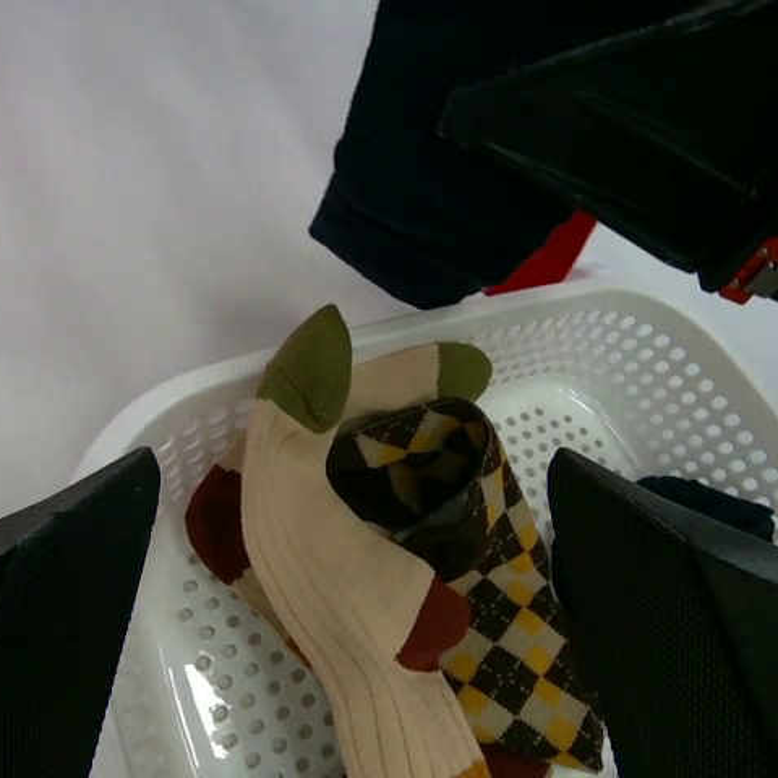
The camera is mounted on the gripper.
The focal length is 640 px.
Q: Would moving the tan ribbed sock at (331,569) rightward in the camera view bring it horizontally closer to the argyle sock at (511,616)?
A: yes
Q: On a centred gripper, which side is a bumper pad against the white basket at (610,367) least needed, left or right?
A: left
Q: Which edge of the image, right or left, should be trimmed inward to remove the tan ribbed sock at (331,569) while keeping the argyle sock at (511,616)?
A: left
